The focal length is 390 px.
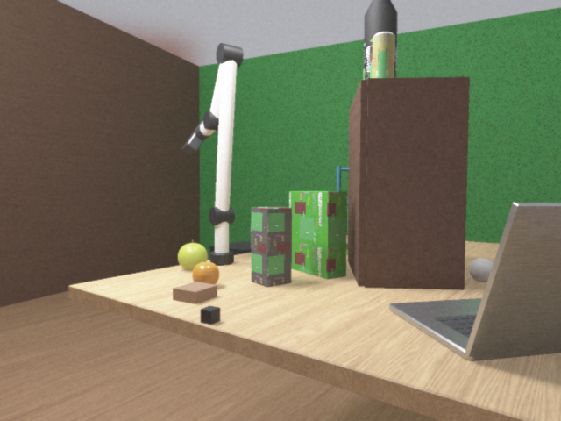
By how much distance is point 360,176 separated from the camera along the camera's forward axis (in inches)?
33.93

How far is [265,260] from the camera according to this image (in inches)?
34.44

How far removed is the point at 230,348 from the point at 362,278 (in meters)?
0.39

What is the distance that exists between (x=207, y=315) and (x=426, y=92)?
2.089 ft

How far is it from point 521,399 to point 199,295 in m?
0.53

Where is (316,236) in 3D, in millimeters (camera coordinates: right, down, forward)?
(90, 65, 984)

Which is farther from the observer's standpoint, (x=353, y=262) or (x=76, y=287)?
(x=353, y=262)

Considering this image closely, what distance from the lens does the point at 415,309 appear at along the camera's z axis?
667 millimetres

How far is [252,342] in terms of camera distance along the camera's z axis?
564mm

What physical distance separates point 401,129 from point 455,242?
27.3 centimetres

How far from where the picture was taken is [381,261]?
86.1cm

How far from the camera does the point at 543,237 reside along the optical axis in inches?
16.78

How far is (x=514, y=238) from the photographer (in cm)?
42.0

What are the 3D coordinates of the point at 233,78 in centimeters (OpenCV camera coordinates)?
(-12.9, -36.5, 108.7)

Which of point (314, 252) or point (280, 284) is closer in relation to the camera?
point (280, 284)

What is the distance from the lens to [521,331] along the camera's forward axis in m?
0.48
